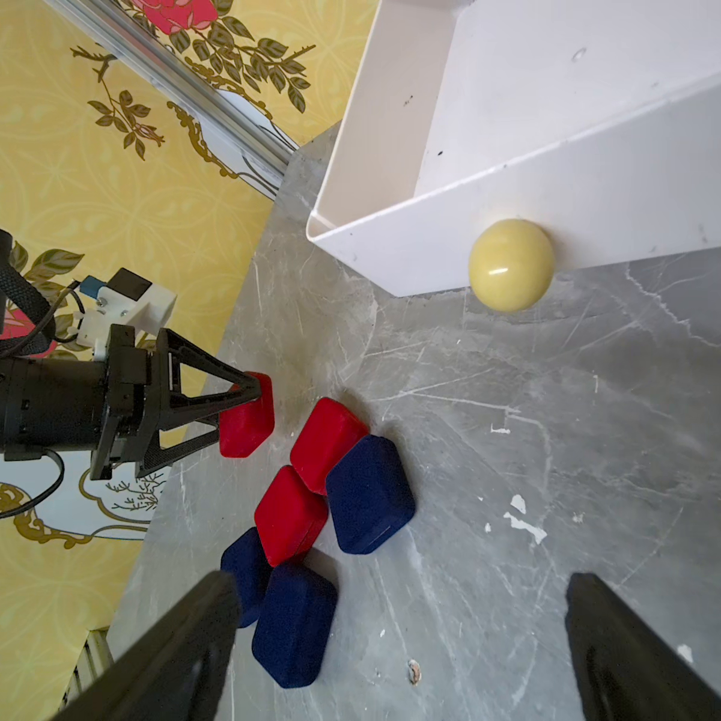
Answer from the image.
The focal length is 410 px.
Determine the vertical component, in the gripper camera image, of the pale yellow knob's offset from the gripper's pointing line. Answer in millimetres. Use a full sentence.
According to the wrist camera, the pale yellow knob sits relative to the claw's center line at 56 mm up.
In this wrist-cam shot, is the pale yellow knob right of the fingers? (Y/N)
Y.
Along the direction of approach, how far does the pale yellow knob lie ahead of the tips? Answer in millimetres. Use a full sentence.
The gripper's remaining advance to be level with the pale yellow knob is 66 mm.
